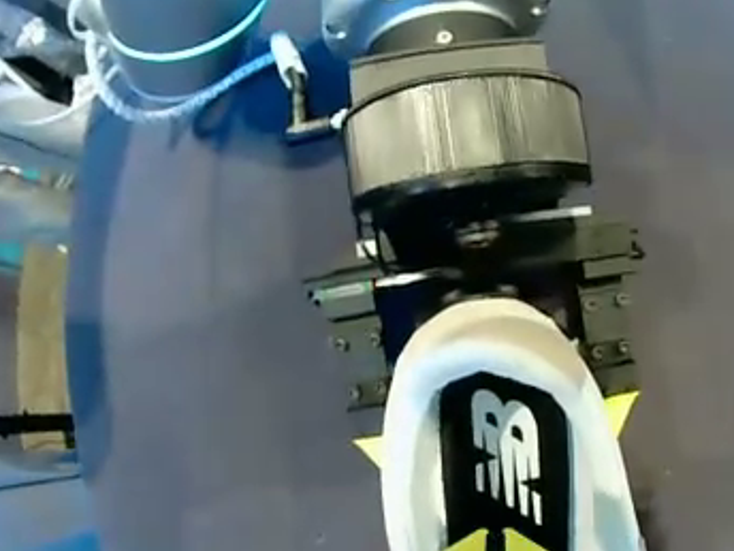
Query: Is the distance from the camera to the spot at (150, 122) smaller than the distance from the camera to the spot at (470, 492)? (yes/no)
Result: No.
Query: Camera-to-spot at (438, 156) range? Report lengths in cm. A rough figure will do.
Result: 10
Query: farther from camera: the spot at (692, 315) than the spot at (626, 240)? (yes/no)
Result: Yes.
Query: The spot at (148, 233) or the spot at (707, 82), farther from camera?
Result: spot at (148, 233)
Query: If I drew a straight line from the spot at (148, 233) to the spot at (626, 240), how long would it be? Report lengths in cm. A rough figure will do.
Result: 33
